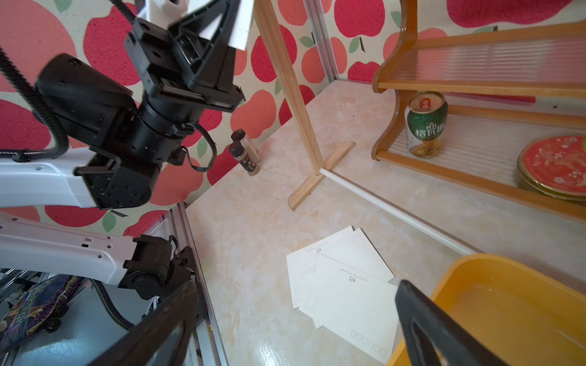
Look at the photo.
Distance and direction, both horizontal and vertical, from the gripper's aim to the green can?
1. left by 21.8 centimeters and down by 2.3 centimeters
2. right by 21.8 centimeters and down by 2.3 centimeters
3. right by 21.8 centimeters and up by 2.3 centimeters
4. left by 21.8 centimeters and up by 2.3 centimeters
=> 3
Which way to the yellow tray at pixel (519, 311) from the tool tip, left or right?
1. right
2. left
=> 1
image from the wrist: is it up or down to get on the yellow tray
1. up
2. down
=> 2
